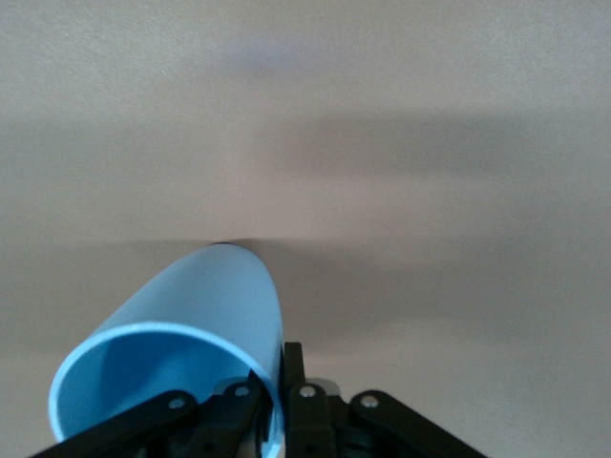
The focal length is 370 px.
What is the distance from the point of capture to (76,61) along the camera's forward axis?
17.6 cm

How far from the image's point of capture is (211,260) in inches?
6.97

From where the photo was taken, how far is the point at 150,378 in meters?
0.173

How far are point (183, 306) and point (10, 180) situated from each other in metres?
0.144

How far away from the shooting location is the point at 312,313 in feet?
0.754

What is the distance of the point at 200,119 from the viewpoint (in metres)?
0.187

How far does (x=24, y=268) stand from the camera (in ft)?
0.703

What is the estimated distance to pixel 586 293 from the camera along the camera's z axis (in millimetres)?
229

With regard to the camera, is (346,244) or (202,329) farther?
(346,244)

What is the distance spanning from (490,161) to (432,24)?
0.251 ft

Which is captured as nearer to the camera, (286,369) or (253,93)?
(286,369)

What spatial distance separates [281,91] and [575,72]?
0.148 meters

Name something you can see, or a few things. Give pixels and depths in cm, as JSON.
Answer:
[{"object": "cup", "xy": [205, 305], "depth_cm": 13.3}]

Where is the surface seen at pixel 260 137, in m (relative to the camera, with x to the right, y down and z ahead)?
(-0.025, -0.048, 0.191)

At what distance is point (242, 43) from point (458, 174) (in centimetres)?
13.0

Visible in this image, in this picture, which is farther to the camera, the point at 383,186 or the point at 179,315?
the point at 383,186

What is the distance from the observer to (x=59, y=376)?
122 millimetres

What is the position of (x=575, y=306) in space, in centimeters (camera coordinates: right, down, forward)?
(17.0, 4.9, 23.3)
